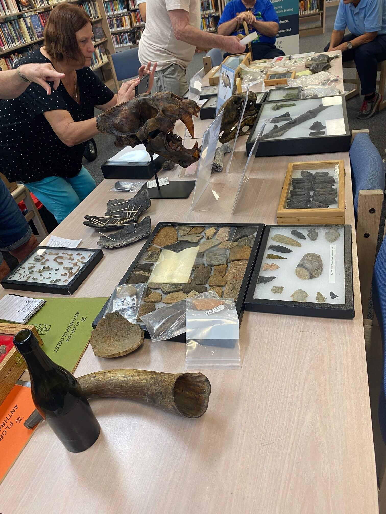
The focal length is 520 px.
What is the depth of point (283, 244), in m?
1.150
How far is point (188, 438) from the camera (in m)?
0.863
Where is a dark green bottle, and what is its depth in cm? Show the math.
Location: (57, 397)
Endpoints: (19, 332), (88, 447)
Size in the image = √((88 − 19)² + (447 − 332)²) = 134 px
Physical size ≈ 20.7 cm
Distance = focal length × physical size ÷ size in the image = 520 × 20.7 ÷ 134 = 80.3 cm
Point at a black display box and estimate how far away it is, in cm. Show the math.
Location: (245, 277)
Endpoints: (93, 320), (259, 246)
Size in the image = √((259 − 93)² + (320 − 246)²) = 182 px
Physical size ≈ 39.2 cm
Distance = focal length × physical size ÷ size in the image = 520 × 39.2 ÷ 182 = 112.0 cm
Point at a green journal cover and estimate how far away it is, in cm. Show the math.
Location: (66, 327)
Endpoints: (53, 360), (79, 298)
Size in the image = √((79 − 53)² + (360 − 298)²) = 67 px
Physical size ≈ 14.5 cm
Distance = focal length × physical size ÷ size in the image = 520 × 14.5 ÷ 67 = 112.5 cm
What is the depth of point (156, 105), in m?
1.369
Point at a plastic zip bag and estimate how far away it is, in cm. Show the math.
Location: (170, 318)
Endpoints: (148, 332), (214, 292)
Size in the image = √((214 − 148)² + (332 − 292)²) = 77 px
Physical size ≈ 15.4 cm
Distance = focal length × physical size ÷ size in the image = 520 × 15.4 ÷ 77 = 104.0 cm
